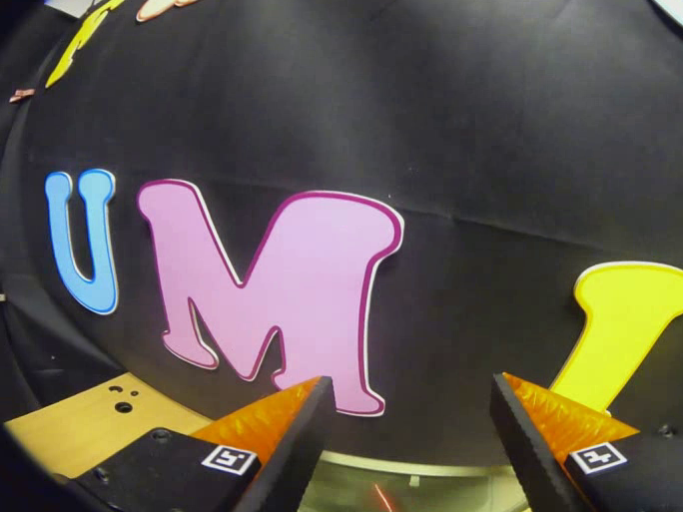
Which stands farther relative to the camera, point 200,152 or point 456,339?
point 200,152

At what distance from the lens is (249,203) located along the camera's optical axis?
318 mm

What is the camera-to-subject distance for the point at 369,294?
0.300 m

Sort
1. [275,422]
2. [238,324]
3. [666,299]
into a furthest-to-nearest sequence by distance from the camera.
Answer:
[238,324]
[666,299]
[275,422]

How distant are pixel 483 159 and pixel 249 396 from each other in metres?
0.472

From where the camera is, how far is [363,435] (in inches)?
15.11

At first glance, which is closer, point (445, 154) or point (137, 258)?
point (445, 154)

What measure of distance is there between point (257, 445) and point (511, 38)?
1.154ft

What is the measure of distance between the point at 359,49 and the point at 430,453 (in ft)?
1.848

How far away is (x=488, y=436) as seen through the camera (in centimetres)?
31.8

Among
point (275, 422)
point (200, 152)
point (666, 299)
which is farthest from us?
point (200, 152)

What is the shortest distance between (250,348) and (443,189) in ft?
1.023

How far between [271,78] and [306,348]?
1.088 feet

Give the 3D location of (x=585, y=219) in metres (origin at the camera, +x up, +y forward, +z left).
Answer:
(0.035, 0.210, -0.203)

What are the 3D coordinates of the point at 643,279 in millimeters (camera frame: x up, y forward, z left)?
(-30, 194, -272)

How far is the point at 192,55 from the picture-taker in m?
0.303

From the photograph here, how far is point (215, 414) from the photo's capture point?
21.59 inches

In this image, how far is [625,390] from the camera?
23.4cm

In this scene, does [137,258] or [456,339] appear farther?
[137,258]

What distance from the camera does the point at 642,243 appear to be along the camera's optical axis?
0.627 ft

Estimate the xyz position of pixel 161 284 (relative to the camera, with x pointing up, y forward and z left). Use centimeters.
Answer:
(-4.8, 40.7, 26.3)

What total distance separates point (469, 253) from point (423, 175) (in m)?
0.086

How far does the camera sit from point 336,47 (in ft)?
0.819
